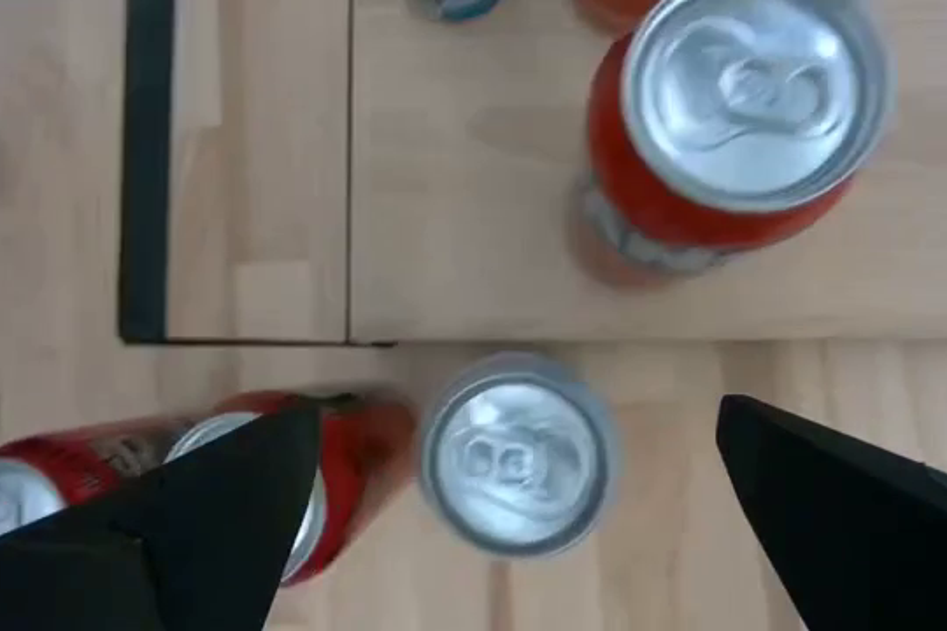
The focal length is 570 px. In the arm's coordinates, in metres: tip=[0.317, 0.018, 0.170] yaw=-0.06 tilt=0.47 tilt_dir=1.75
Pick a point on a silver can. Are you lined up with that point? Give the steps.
Silver can: pixel (518, 451)
Where the gripper would land: (532, 401)
Offset right in the image ≈ -0.004 m
Offset up in the image ≈ -0.013 m
Image right, in the arm's axes = (cos(yaw), sin(yaw)) = (cos(-0.06), sin(-0.06)) = (0.998, -0.060)
Image up, in the arm's axes = (-sin(yaw), cos(yaw)) = (0.060, 0.998)
Move = offset right × image right + offset up × image up = -0.004 × (0.998, -0.060) + (-0.013) × (0.060, 0.998) = (-0.005, -0.013) m
Target = tip + move = (0.317, 0.018) + (-0.005, -0.013) = (0.312, 0.005) m
Length of the move = √((-0.005)² + (-0.013)²) = 0.014 m
Lined up (within 0.02 m)? 0.014 < 0.02, so yes
